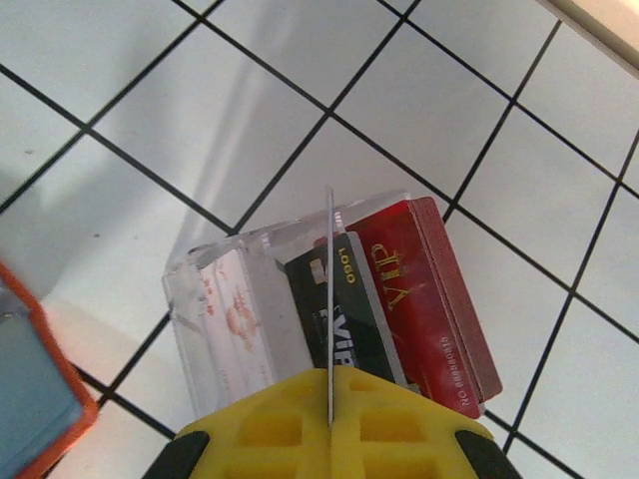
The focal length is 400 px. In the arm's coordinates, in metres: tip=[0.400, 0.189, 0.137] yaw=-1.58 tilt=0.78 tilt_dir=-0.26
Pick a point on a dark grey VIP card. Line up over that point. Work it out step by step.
Dark grey VIP card: at (364, 346)
Where the gripper would land: (271, 373)
Error right in the image ≈ 0.031 m
Error up in the image ≈ 0.011 m
Image right, in the arm's axes = (cos(yaw), sin(yaw)) = (cos(-1.58), sin(-1.58)) = (-0.009, -1.000)
Image up, in the arm's axes = (-sin(yaw), cos(yaw)) = (1.000, -0.009)
Move = error right × image right + error up × image up = 0.031 × (-0.009, -1.000) + 0.011 × (1.000, -0.009) = (0.011, -0.031) m
New position = tip + move = (0.400, 0.189) + (0.011, -0.031) = (0.411, 0.158) m
Distance to move = √(0.011² + (-0.031)²) = 0.033 m
Lined up already (within 0.02 m)? 0.033 ≥ 0.02, so no
